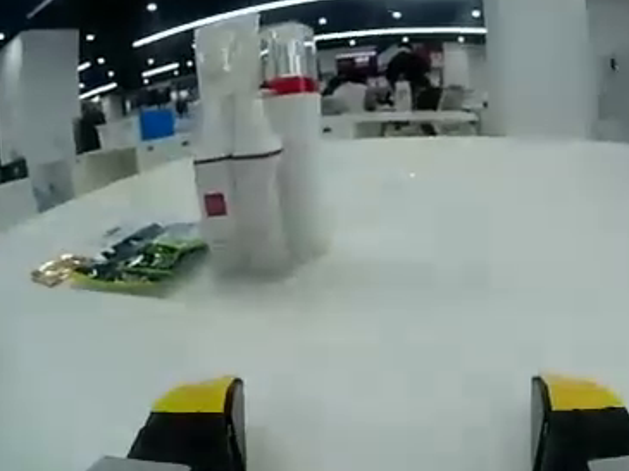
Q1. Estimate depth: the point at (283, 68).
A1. 23.2 cm

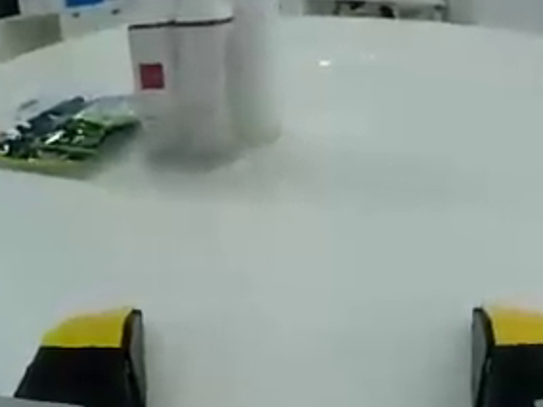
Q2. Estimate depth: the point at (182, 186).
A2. 22.1 cm

